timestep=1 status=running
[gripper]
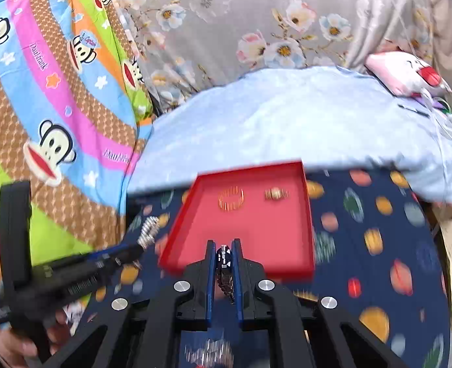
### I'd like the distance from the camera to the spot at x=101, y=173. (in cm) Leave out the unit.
58.7

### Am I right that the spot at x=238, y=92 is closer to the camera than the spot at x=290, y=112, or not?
no

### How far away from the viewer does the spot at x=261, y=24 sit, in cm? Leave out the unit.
78.3

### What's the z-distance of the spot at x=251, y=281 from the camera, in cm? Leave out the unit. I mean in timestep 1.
8.2

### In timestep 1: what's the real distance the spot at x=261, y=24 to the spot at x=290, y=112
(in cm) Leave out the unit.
59.2

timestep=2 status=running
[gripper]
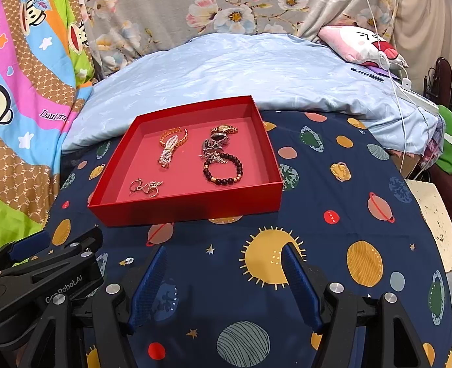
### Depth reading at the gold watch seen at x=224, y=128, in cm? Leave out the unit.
35.6

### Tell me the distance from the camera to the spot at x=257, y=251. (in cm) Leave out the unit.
20.7

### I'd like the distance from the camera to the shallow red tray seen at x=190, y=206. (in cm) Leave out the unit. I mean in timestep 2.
22.2

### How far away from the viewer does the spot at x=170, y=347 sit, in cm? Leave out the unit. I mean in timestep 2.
14.4

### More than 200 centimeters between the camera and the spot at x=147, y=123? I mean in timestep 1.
no

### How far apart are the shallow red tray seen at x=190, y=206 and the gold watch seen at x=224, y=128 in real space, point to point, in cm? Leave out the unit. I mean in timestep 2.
18.6

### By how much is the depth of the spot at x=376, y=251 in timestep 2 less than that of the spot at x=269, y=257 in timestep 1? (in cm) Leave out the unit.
12.8

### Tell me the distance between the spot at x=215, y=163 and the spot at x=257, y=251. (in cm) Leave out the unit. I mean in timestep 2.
15.6

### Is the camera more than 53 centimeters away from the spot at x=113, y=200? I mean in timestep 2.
no

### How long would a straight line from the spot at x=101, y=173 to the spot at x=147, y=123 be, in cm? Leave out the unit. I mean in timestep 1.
40.9

